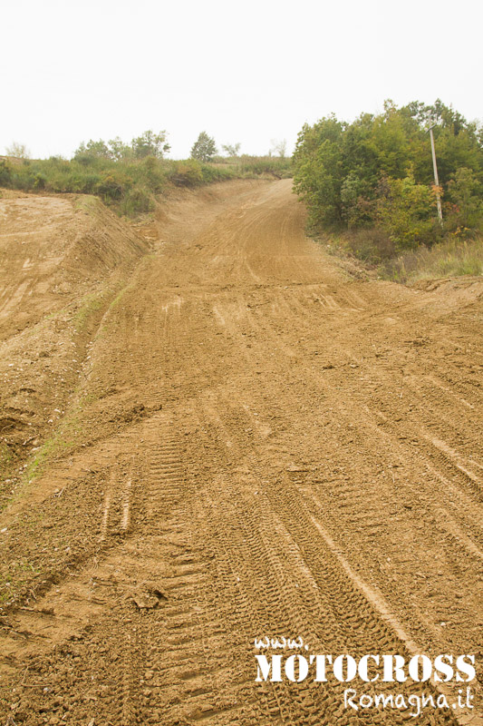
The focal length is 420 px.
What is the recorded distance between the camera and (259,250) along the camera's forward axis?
48.2 feet

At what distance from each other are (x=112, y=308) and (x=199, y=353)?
11.2 ft

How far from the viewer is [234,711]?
2.47 meters

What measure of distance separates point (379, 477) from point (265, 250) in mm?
11644

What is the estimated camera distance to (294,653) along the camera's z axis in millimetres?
2725

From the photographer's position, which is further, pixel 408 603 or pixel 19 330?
pixel 19 330

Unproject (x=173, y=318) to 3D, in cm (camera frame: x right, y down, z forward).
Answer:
(-146, -96, 900)

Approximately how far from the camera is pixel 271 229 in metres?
18.9

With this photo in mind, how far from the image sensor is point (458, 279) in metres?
9.67

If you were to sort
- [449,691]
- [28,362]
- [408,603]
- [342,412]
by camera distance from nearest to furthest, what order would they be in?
[449,691], [408,603], [342,412], [28,362]

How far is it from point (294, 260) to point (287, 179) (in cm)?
2688

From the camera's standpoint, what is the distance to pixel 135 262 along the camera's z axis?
13836mm

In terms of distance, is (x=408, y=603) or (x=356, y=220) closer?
(x=408, y=603)

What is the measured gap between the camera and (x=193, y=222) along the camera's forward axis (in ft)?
69.5

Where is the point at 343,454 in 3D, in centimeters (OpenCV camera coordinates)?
(114, 101, 466)

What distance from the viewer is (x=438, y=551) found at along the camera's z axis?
3.43 meters

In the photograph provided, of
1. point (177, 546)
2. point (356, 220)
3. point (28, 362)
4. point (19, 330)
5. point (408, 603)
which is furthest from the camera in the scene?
point (356, 220)

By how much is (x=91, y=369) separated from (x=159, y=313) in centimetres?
260

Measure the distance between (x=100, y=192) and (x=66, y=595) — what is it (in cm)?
1931

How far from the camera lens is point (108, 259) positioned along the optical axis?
510 inches

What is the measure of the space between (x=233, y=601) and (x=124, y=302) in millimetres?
8060

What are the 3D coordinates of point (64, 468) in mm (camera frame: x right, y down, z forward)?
(-1968, 1176, 4680)

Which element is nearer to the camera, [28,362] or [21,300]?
[28,362]
